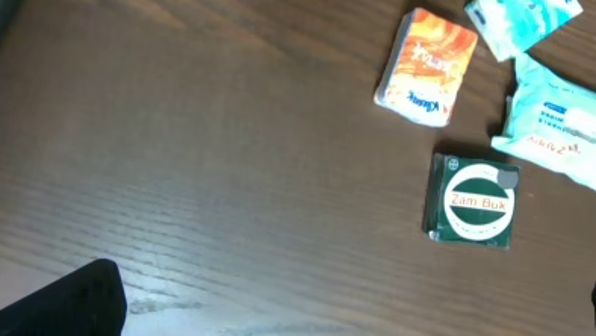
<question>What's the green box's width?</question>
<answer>Approximately 2.5 inches</answer>
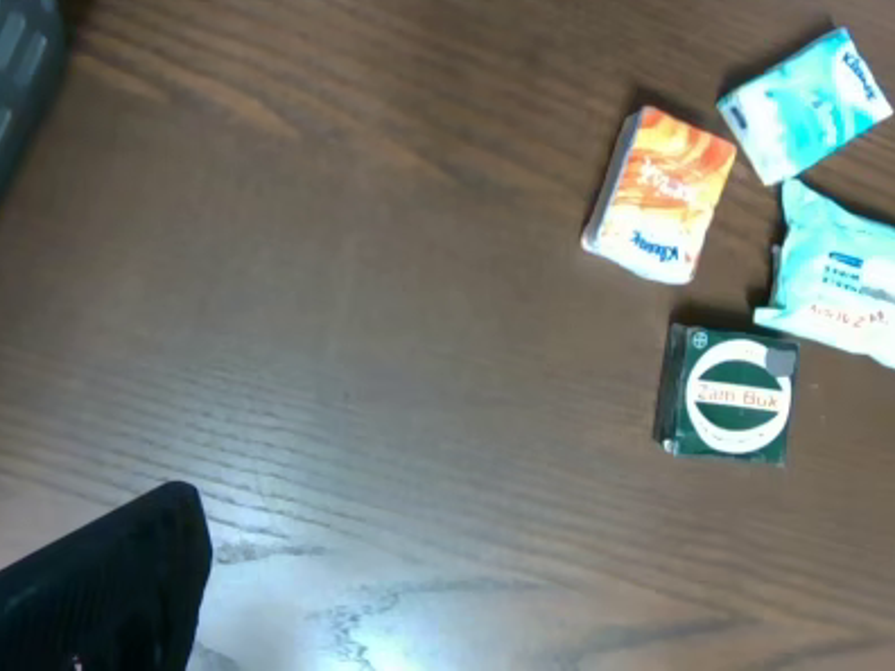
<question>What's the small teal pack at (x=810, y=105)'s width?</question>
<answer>Approximately 2.1 inches</answer>
